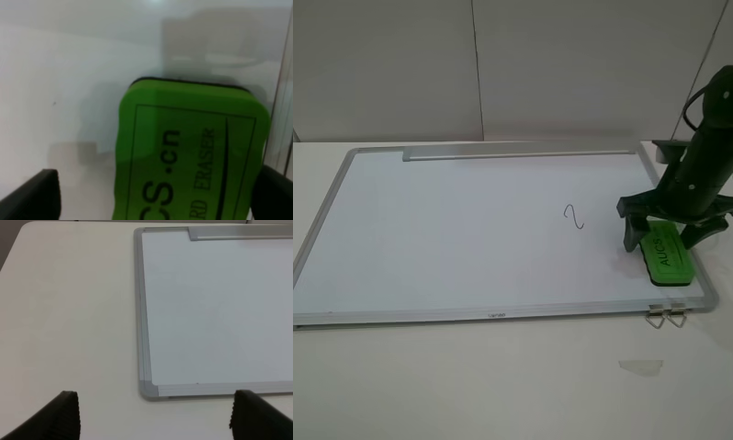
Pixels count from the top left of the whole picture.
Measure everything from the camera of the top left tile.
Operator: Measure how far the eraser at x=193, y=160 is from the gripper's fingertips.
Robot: Approx. 1.9cm
